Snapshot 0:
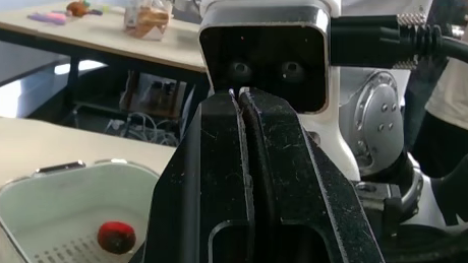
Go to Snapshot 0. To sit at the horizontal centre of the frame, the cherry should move right.
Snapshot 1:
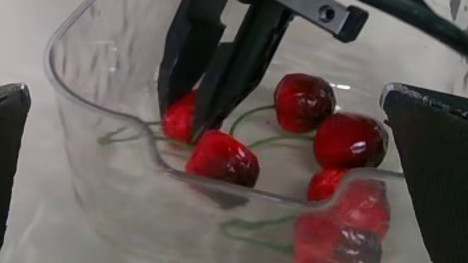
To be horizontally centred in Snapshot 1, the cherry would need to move left.
